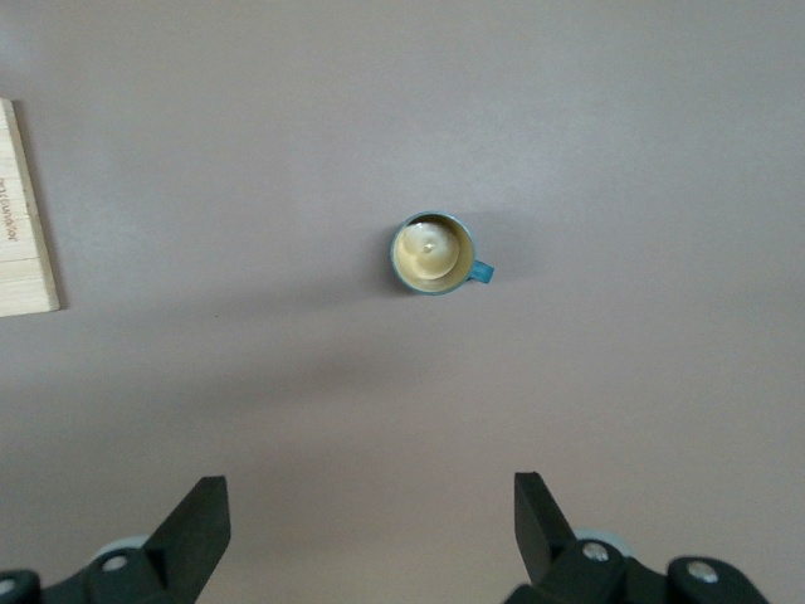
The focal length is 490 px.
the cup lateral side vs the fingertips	Right
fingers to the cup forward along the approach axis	41.2 cm
